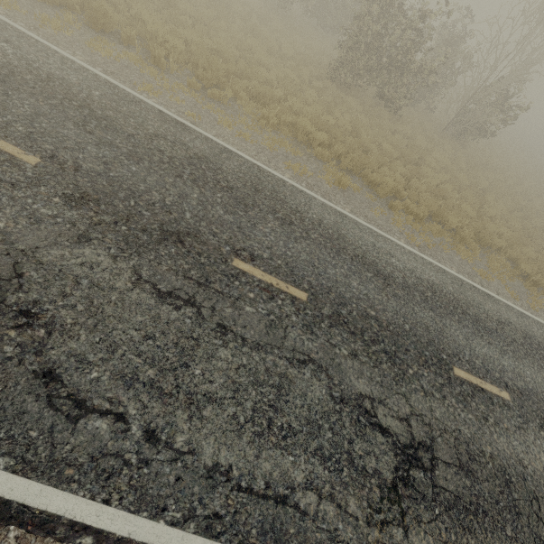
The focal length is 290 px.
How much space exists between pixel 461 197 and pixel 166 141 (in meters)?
12.8

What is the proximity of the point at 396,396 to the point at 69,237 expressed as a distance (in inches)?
225

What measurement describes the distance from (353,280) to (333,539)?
4.29 metres

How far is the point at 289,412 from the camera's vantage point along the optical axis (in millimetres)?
4000

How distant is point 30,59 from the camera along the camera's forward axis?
612cm

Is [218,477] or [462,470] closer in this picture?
[218,477]

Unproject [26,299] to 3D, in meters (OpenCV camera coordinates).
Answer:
(-2.98, 0.33, 3.47)

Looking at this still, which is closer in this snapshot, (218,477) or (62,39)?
(218,477)

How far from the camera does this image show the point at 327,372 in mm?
4617

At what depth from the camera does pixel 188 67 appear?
952cm

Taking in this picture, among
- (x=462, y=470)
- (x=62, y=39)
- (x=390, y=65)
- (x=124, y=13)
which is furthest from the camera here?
(x=390, y=65)

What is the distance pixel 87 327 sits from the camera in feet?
11.7

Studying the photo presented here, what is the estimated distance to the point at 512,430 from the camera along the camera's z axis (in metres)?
5.60

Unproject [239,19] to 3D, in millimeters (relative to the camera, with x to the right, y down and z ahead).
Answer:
(-1611, -12452, 14515)

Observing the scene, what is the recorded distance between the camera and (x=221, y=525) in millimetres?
3045

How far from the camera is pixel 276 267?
5.50 metres

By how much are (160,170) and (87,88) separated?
278 cm

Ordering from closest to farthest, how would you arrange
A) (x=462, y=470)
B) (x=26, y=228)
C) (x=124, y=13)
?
(x=26, y=228) → (x=462, y=470) → (x=124, y=13)

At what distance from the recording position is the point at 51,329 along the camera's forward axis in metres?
3.40

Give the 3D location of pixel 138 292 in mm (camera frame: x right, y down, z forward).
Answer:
(-1898, 301, 4075)

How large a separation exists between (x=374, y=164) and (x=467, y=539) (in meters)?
10.6

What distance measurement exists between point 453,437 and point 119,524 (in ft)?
16.7

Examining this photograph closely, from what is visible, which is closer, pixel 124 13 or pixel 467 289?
pixel 467 289
